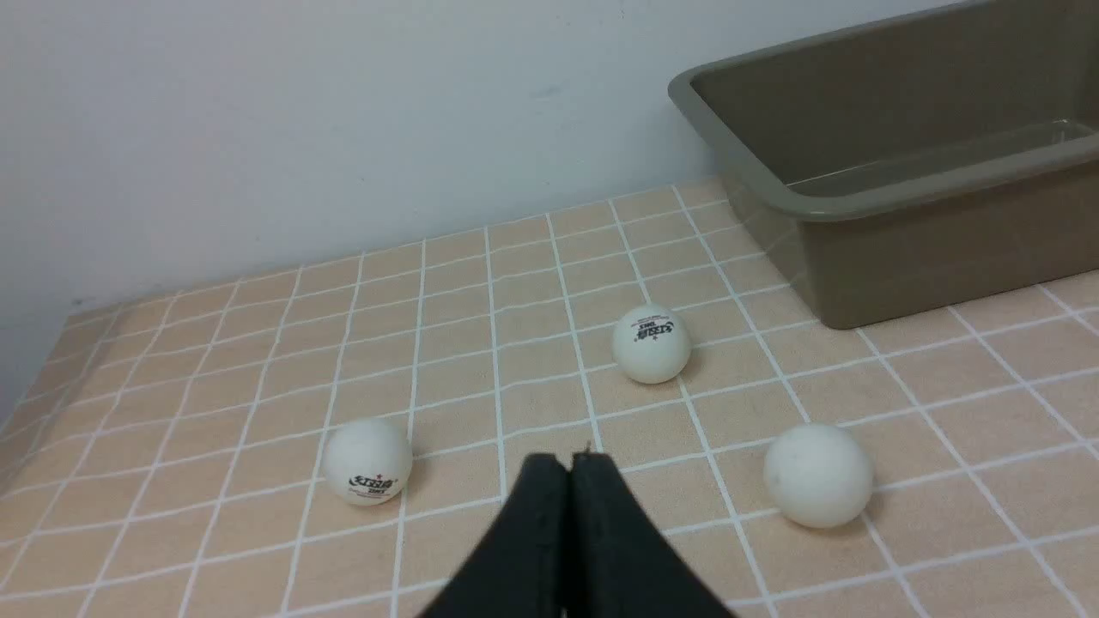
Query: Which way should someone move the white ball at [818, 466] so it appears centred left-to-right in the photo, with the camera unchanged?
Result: Left
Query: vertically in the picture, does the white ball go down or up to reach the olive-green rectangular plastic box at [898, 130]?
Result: Up
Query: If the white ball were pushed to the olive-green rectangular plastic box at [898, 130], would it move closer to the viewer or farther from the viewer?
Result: Farther
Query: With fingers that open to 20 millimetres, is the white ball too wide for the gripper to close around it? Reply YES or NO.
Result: YES
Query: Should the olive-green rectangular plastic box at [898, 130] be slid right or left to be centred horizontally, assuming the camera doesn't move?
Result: Left
